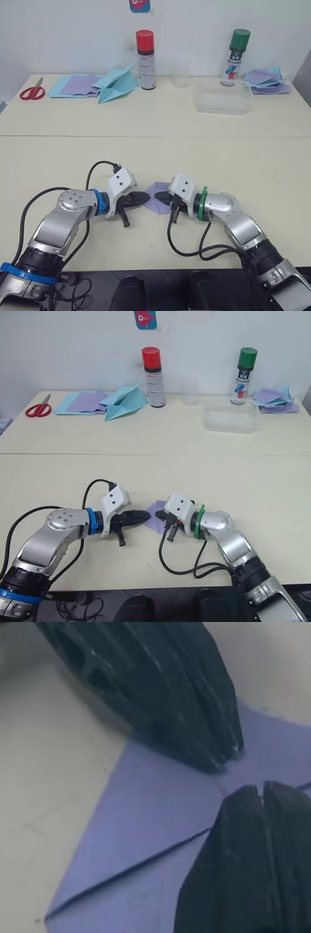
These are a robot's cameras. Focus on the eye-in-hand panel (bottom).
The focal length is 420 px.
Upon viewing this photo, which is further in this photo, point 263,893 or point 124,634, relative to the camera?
point 124,634

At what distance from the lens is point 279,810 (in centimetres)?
7.3

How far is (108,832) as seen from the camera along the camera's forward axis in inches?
3.95

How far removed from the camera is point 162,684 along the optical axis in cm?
9.7

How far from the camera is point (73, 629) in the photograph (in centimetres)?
9.7

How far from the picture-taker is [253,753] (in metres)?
0.109

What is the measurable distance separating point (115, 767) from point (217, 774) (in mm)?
26

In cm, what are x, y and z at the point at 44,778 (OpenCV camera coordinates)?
(-2.7, 0.0, 11.2)

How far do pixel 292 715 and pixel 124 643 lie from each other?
0.054 m

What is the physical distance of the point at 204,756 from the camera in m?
0.105

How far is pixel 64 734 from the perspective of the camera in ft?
0.392

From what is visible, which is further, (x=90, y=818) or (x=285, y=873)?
(x=90, y=818)

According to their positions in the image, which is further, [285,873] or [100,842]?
[100,842]

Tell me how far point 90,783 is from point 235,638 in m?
0.074

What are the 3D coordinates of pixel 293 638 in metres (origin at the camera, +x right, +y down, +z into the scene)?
(0.048, -0.049, 0.141)

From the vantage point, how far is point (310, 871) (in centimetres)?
6.2

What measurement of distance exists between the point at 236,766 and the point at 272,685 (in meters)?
0.036

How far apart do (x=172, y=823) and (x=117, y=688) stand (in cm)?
3.4

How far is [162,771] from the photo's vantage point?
10.9 cm

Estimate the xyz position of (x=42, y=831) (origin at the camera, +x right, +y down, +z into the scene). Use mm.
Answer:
(-26, 12, 104)

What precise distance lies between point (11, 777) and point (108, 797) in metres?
0.026
